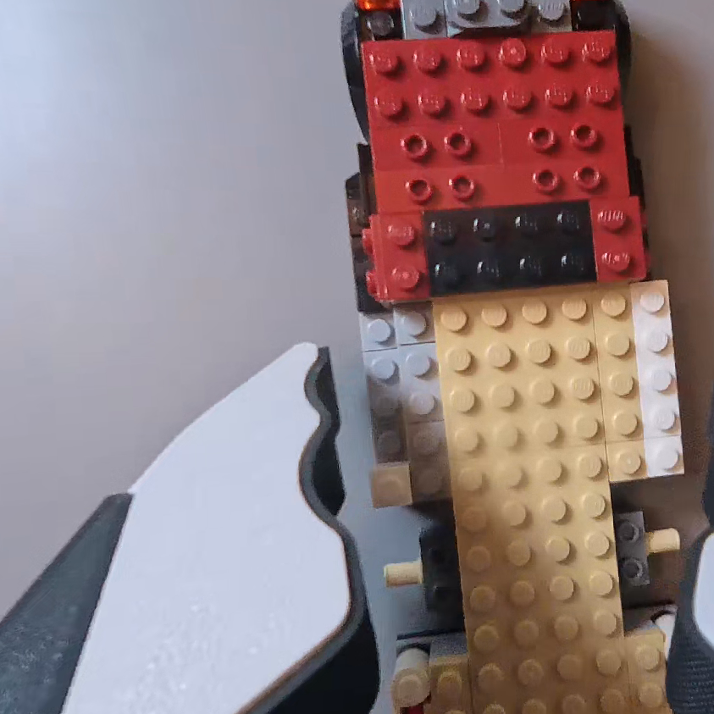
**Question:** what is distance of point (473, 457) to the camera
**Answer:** 5.3 inches

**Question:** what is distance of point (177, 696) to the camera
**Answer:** 2.7 inches

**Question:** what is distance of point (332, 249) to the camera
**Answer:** 6.3 inches

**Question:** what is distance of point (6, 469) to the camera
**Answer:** 6.7 inches

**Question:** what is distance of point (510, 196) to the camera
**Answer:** 5.1 inches

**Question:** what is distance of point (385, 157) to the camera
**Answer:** 5.3 inches

